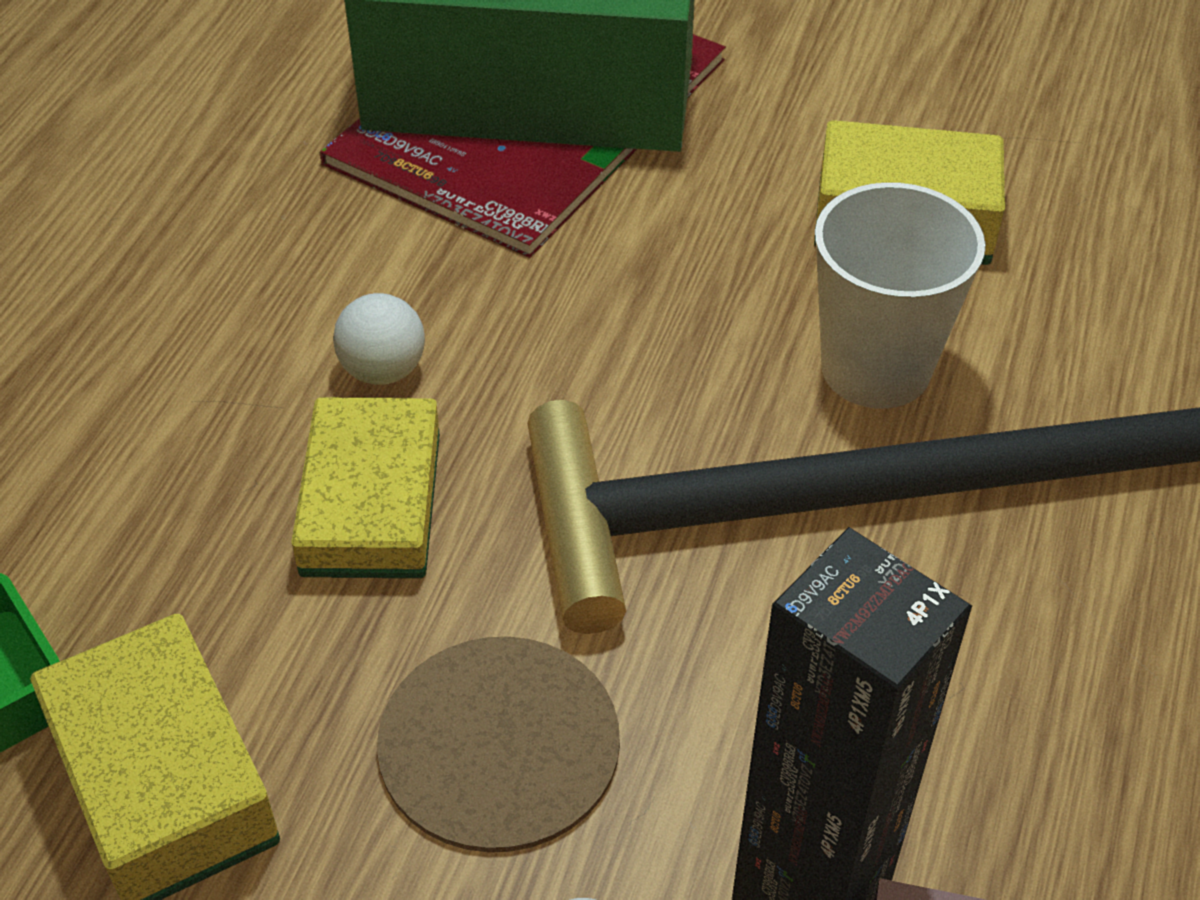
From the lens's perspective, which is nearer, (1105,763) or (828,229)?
(1105,763)

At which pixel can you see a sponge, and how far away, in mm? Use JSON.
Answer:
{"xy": [367, 489], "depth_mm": 725}

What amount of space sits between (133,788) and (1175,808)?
0.40 metres

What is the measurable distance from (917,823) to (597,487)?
0.19 m

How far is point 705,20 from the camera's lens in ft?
3.25

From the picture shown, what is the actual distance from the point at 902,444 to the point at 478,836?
25.7 cm

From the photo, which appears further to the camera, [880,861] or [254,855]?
[254,855]

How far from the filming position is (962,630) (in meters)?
0.49

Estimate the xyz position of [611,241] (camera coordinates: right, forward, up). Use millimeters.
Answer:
(6, 865, 108)

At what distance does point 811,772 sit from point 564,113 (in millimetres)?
462

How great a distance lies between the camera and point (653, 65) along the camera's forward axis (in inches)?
33.70

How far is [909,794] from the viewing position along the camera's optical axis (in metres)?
0.56

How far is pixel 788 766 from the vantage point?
0.53 meters

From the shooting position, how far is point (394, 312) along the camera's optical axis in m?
0.77

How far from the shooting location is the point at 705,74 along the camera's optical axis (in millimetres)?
954

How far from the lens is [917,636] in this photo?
47.5cm

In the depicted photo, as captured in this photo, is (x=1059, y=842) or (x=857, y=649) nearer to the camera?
(x=857, y=649)

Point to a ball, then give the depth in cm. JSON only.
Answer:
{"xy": [378, 339], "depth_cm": 76.8}

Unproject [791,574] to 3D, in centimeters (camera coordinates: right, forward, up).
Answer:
(8.3, 72.6, -5.4)
